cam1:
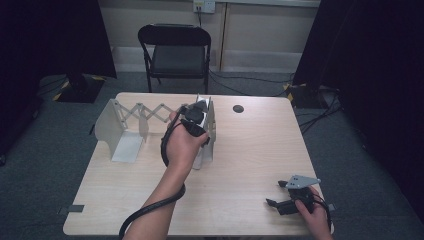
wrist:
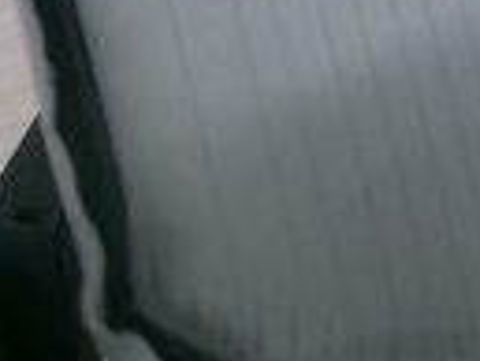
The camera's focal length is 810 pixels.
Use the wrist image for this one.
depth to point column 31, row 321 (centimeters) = 7.8
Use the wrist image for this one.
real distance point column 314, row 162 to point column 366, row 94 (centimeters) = 0.7
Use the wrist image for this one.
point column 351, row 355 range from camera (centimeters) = 6.6
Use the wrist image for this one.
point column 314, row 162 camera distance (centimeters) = 6.4
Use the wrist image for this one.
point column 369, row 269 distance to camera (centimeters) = 6.5
